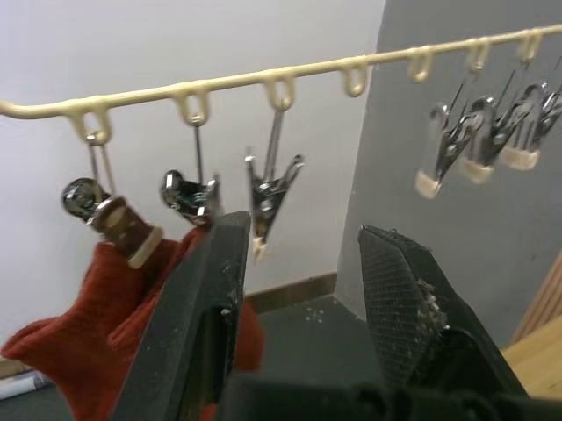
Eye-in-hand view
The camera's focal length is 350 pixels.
| pixel (532, 319) camera range | 465 mm. |
| depth of pixel (191, 360) | 57 mm. |
| deeper object, pixel (57, 321) vs pixel (230, 380) | Pixel (57, 321). |
| range to pixel (517, 404) | 48 mm. |
| viewer distance to pixel (422, 313) | 68 mm. |
| pixel (449, 321) depth value | 64 mm. |
| pixel (57, 321)–pixel (191, 360) distance | 138 mm. |
| pixel (517, 404) ↔ pixel (230, 380) distance | 41 mm. |
